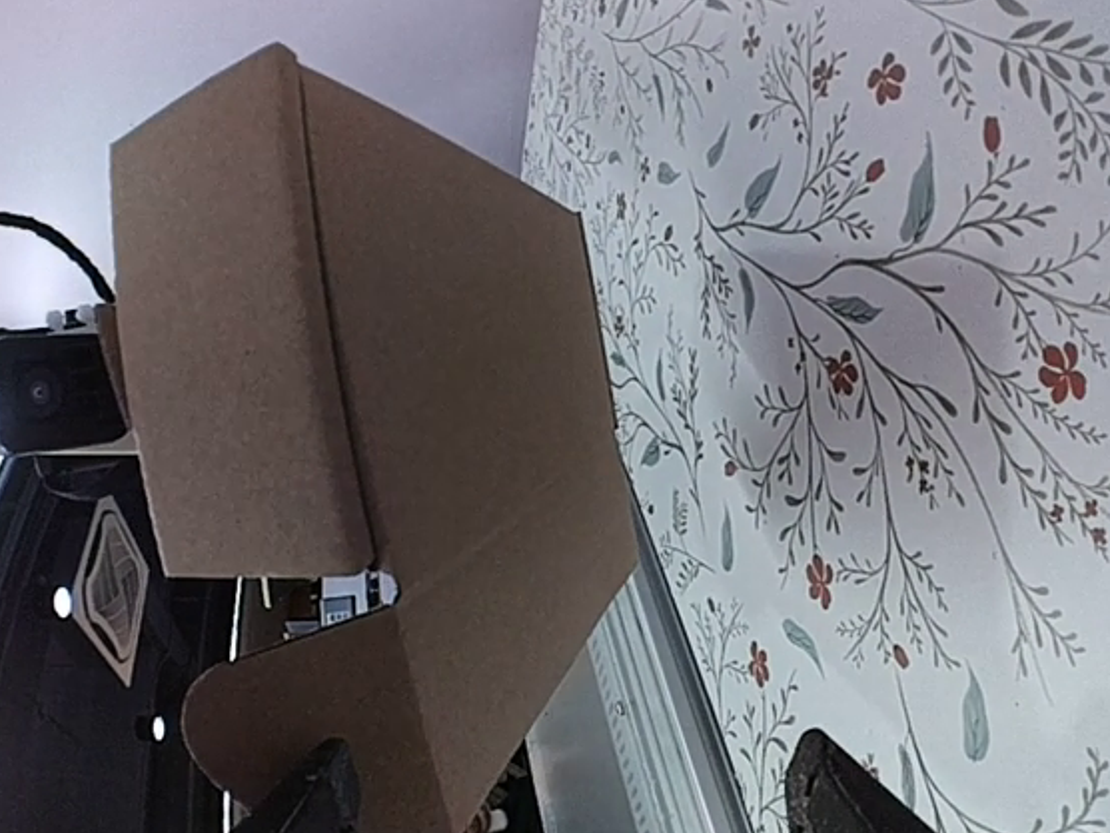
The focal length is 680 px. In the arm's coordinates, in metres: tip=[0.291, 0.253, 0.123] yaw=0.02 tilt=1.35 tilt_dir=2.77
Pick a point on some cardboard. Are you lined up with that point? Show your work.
Cardboard: at (364, 366)
Spot straight below the gripper: (1073, 636)
Gap right in the image ~ -0.025 m
Gap up in the image ~ 0.063 m
Image right, in the arm's axes = (cos(yaw), sin(yaw)) = (cos(0.02), sin(0.02)) = (1.000, 0.020)
Image up, in the arm's axes = (-sin(yaw), cos(yaw)) = (-0.020, 1.000)
Move = gap right * image right + gap up * image up = -0.025 * (1.000, 0.020) + 0.063 * (-0.020, 1.000) = (-0.026, 0.062) m
Target = tip + move = (0.291, 0.253) + (-0.026, 0.062) = (0.265, 0.315) m
Length of the move = sqrt((-0.026)**2 + 0.062**2) = 0.067 m
Lined up (within 0.02 m)? 0.067 >= 0.02, so no
